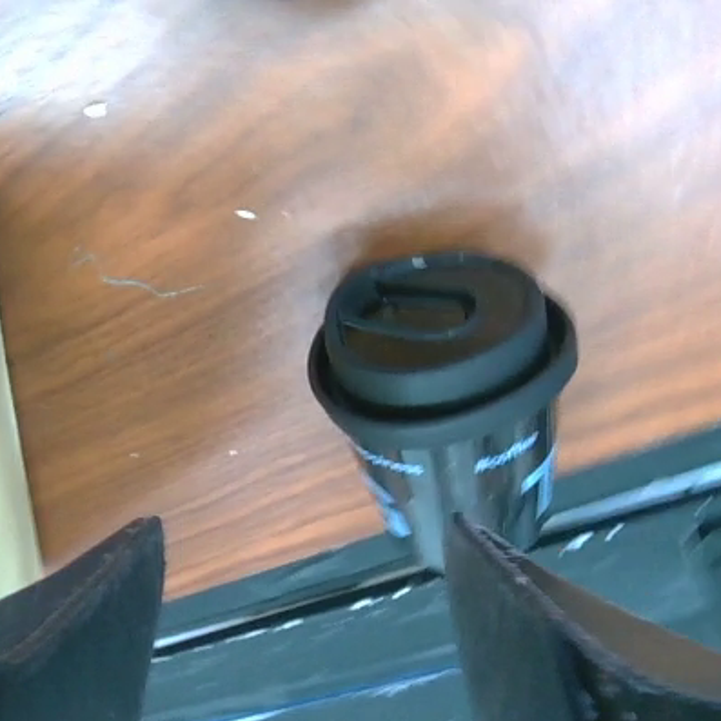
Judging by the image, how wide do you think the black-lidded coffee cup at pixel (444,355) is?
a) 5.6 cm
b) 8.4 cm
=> b) 8.4 cm
